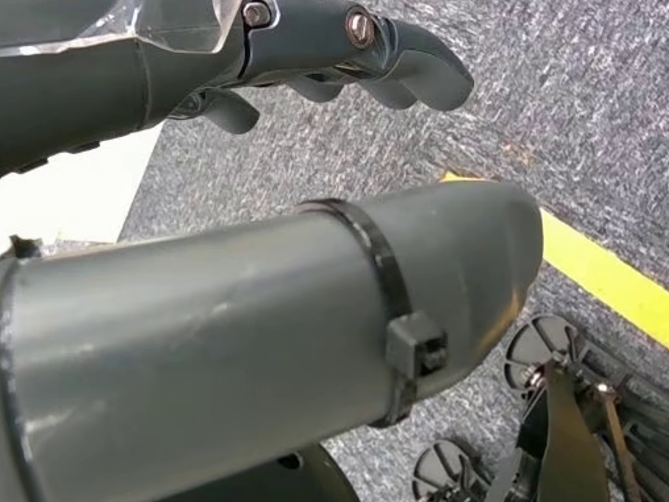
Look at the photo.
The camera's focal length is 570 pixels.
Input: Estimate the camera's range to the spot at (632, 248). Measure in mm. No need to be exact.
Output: 563mm
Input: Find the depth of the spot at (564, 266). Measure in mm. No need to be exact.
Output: 606mm
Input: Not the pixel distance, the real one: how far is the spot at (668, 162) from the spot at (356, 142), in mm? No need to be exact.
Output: 397mm
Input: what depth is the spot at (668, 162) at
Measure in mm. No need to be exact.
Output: 545mm
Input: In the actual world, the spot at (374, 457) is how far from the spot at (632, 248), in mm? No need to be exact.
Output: 425mm
